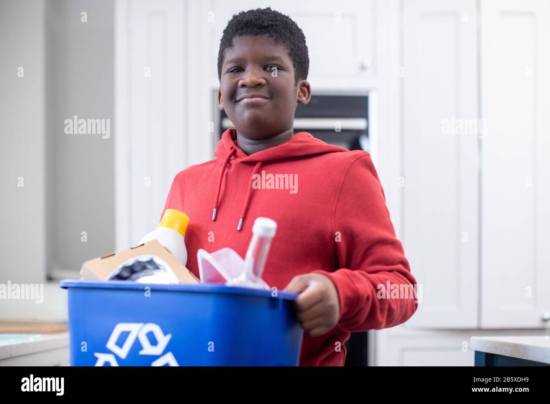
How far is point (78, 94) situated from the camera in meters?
2.54

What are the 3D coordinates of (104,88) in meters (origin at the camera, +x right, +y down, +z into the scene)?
(-0.84, -0.56, 2.56)

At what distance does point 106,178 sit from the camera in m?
2.58

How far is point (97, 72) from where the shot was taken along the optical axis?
255 centimetres

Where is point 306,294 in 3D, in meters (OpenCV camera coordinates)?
(0.04, 0.11, 0.61)

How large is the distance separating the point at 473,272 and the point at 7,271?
2070 mm

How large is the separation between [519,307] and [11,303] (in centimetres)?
213

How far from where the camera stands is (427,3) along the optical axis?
2.08 metres

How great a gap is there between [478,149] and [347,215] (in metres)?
1.51

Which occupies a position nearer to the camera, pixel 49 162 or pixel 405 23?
pixel 405 23

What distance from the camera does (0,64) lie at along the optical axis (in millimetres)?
2465

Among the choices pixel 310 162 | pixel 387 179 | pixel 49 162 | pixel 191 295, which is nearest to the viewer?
pixel 191 295

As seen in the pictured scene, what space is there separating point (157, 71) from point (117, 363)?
5.38ft

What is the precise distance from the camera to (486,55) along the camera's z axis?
2096mm

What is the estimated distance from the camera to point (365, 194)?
81cm

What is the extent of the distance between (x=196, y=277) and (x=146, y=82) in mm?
1443

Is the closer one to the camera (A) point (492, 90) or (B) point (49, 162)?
(A) point (492, 90)

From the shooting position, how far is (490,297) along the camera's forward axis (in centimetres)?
206

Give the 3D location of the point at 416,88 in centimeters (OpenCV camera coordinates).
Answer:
(57, -46, 210)

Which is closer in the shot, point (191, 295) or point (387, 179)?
point (191, 295)

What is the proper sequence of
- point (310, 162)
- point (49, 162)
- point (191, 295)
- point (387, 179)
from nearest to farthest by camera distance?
1. point (191, 295)
2. point (310, 162)
3. point (387, 179)
4. point (49, 162)

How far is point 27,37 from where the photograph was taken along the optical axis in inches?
96.0

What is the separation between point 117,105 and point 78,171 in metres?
0.61
